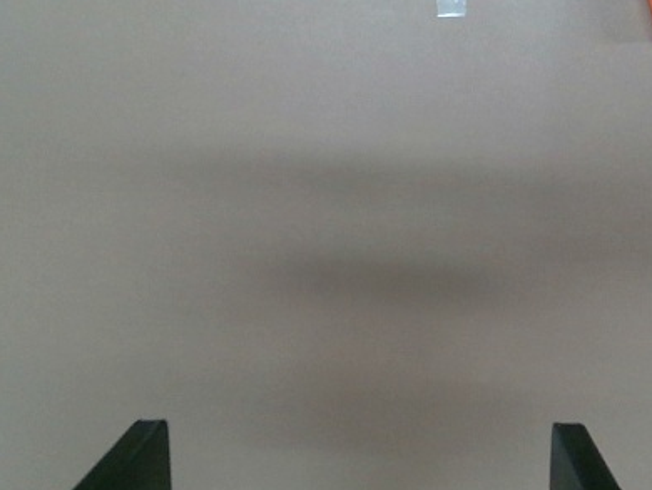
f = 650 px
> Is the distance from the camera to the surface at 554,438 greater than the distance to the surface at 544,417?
No.
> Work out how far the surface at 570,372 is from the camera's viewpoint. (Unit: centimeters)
Around 60.4 cm.
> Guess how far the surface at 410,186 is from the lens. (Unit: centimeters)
Around 56.9 cm.
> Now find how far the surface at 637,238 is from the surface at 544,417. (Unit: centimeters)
Around 19.6 cm.
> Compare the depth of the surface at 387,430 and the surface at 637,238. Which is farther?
The surface at 387,430.
